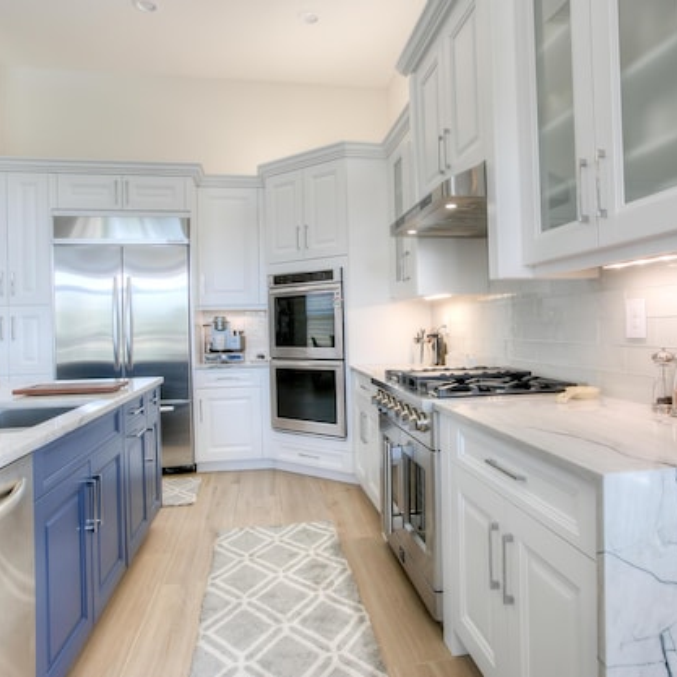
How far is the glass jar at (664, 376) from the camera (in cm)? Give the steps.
Edge pixels: (662, 348), (662, 413)
Actual size ≈ 19.7 cm
Size in the image = 413 − 348 = 65 px
Focal length ≈ 470 px
Distance from the camera = focal length × actual size ÷ size in the image = 470 × 19.7 ÷ 65 = 142.4 cm
